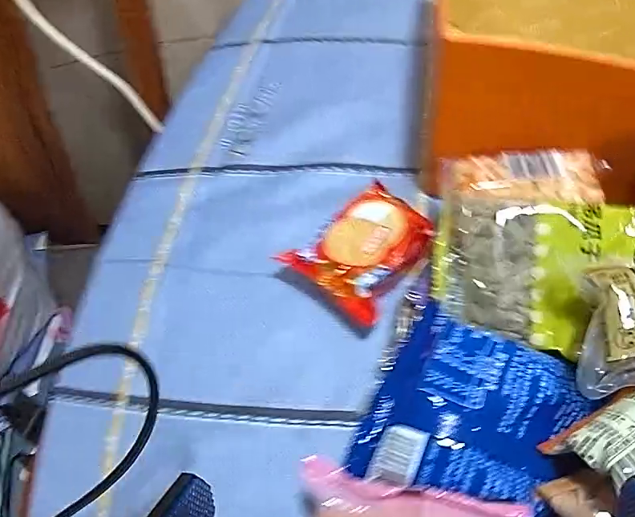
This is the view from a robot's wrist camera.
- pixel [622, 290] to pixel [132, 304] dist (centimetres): 26
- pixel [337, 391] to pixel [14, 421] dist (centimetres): 37
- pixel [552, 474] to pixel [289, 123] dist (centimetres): 29
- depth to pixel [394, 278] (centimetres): 26
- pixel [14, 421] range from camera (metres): 0.41
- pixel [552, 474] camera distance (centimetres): 17
